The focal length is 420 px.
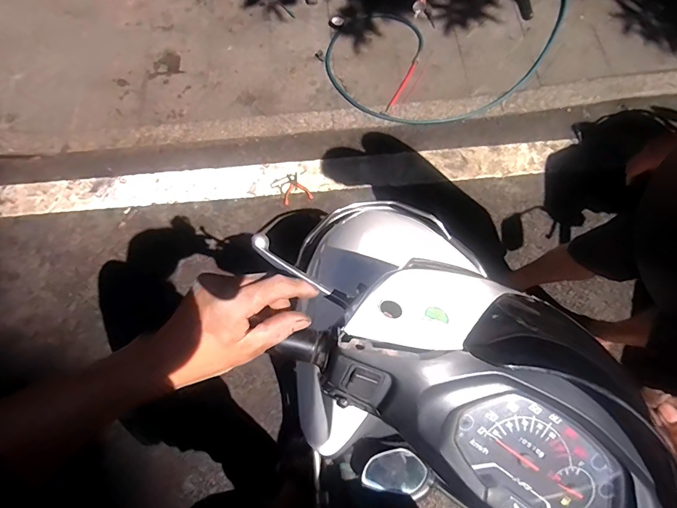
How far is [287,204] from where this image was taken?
5.344 feet

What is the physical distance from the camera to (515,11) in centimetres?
191.1

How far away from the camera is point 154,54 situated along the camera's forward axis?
2.019m

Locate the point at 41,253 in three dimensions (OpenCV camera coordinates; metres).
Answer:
(-1.077, -0.001, 1.511)

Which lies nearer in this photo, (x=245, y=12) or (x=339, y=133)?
(x=339, y=133)

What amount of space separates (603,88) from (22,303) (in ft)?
7.733

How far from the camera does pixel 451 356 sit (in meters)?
0.355

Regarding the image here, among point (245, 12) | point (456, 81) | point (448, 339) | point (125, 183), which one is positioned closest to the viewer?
point (448, 339)

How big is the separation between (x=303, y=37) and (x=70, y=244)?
135.3 centimetres

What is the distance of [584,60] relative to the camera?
1748 mm

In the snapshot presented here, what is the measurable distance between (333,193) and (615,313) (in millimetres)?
1081

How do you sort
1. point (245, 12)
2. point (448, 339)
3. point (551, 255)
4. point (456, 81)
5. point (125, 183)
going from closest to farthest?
point (448, 339) → point (551, 255) → point (125, 183) → point (456, 81) → point (245, 12)

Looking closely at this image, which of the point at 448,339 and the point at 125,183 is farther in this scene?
the point at 125,183

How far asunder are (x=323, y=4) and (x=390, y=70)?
1.693 ft

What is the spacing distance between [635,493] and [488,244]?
1.234m

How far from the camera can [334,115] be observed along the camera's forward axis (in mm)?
1773

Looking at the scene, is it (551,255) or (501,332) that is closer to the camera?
(501,332)

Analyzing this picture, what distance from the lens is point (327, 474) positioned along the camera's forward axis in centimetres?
101.4

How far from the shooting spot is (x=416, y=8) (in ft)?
6.380

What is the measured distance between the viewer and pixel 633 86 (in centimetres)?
168.4

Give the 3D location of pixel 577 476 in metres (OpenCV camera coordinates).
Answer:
(0.218, 0.203, 0.380)

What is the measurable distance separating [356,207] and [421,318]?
704mm

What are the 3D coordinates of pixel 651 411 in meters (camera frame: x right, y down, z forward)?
(0.292, 0.147, 0.389)
